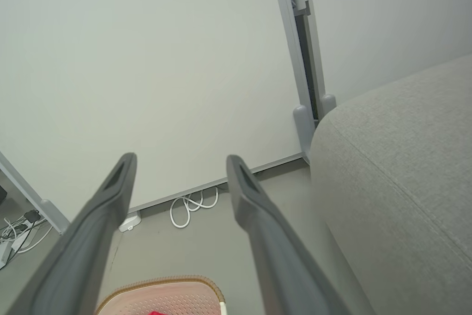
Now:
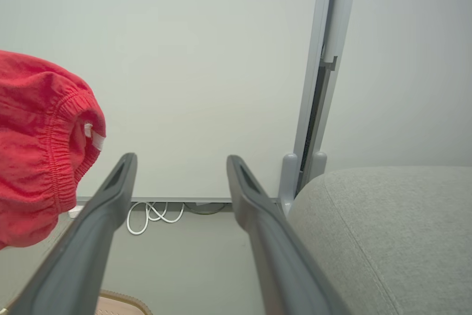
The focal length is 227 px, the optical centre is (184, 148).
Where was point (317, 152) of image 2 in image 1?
[323, 96]
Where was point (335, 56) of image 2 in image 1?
[306, 1]
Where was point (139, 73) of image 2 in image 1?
[135, 84]
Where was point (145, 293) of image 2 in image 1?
[206, 273]
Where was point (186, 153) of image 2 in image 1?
[202, 140]
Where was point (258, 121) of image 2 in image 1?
[256, 87]
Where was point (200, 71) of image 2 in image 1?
[187, 62]
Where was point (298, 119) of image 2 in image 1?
[293, 72]
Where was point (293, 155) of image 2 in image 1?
[302, 107]
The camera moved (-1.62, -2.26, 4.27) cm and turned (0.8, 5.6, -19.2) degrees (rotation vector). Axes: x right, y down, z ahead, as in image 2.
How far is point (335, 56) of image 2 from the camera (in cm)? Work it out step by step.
Same point in image 1: (306, 1)
Lens distortion: too large to triangulate
Depth by eye ≈ 53.0 cm
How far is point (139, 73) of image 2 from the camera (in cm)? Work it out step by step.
Same point in image 1: (135, 84)
Lens distortion: small
With the camera's turn undone = (135, 84) rotated by (-0.8, -5.6, 19.2) degrees = (136, 70)
Parallax in x = 136 - 139 = -3 px, too small to triangulate
Depth by eye ≈ 58.4 cm
